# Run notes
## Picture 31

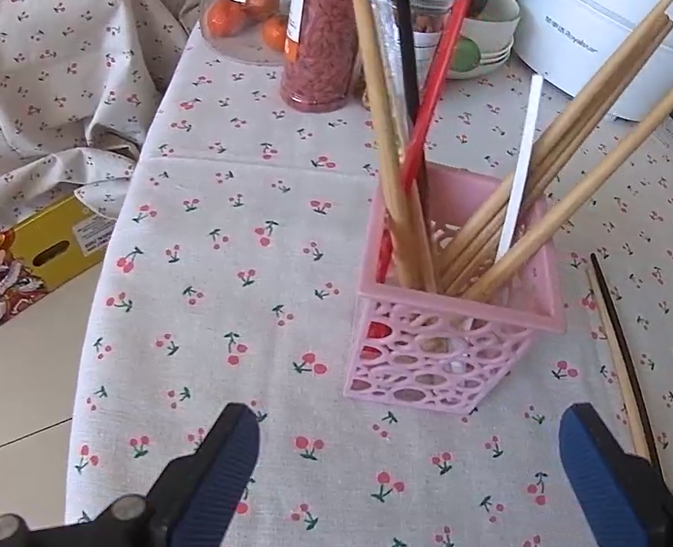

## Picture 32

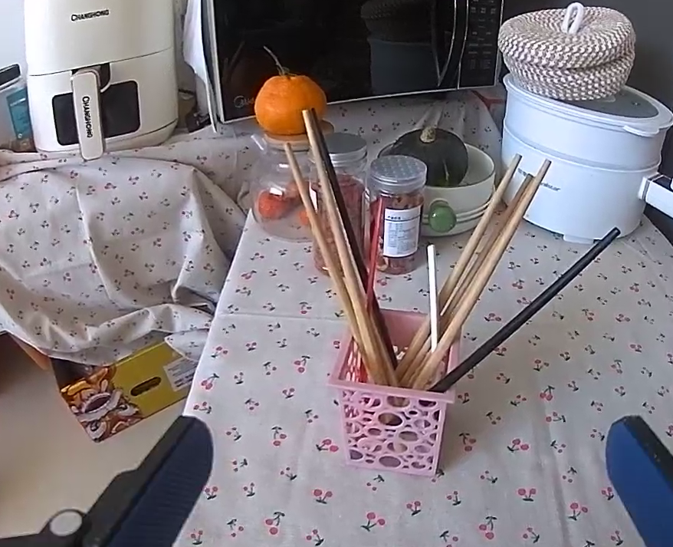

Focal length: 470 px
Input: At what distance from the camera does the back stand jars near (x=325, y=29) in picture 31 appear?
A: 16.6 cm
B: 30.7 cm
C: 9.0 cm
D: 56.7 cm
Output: B
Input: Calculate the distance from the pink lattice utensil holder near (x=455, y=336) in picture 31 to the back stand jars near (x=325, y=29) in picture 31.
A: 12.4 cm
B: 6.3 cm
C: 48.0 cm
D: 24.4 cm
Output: D
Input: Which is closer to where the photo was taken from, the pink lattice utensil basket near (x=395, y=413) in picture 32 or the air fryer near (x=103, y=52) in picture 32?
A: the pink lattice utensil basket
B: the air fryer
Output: A
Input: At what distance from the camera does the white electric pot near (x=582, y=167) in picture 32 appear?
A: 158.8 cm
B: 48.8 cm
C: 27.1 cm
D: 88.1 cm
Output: B
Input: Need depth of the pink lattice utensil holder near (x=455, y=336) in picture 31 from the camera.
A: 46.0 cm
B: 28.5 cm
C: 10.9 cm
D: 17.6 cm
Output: D
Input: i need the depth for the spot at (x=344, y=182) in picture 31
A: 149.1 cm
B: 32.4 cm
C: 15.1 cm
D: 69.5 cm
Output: B
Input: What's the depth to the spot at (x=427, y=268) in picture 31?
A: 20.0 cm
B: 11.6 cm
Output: A
